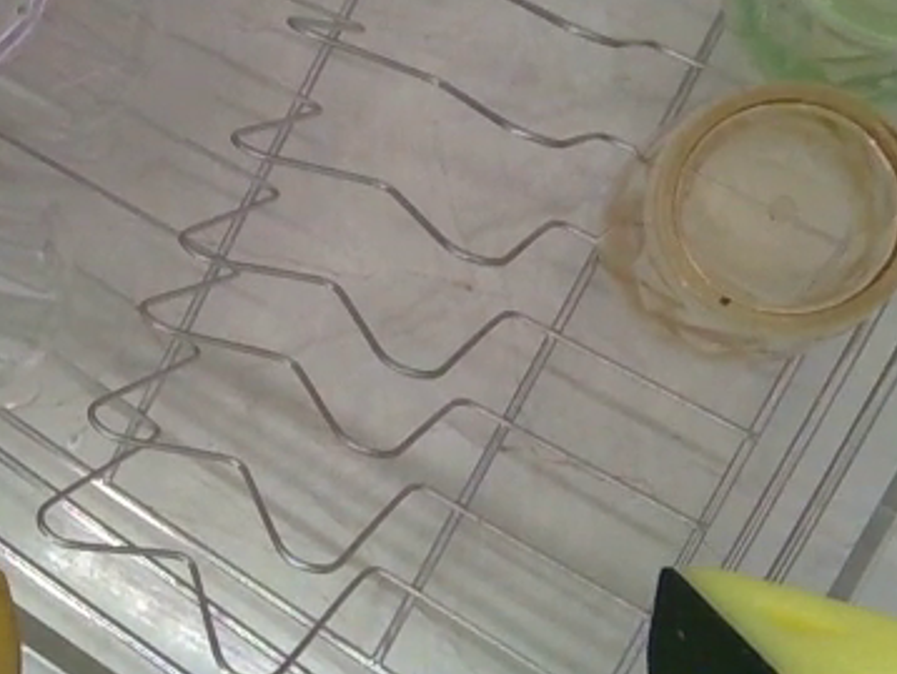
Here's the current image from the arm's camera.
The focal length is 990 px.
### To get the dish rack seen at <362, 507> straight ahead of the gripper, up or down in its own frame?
down

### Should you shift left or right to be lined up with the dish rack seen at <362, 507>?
right

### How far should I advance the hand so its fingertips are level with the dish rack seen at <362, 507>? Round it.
8 in

